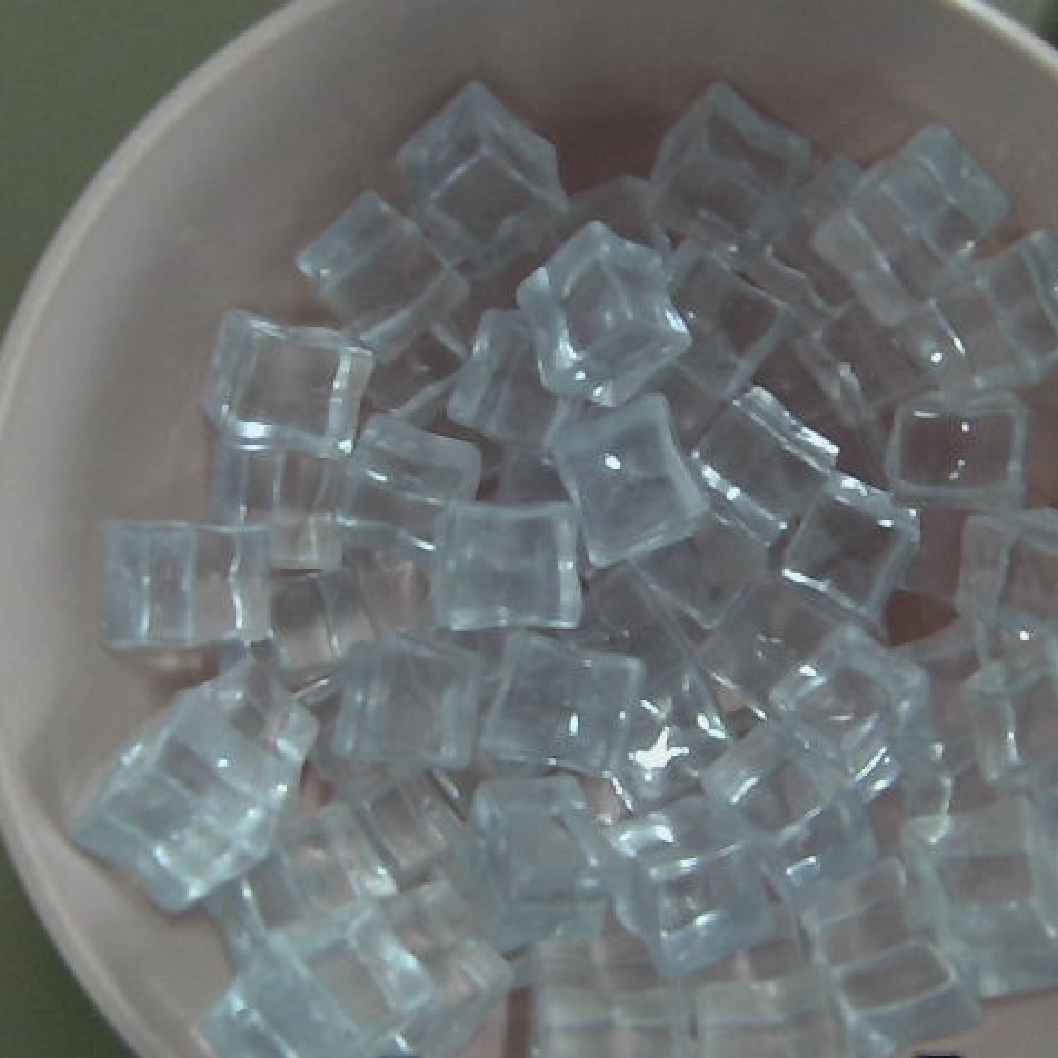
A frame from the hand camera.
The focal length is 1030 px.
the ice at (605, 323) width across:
30 mm.
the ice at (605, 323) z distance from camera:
190 mm.
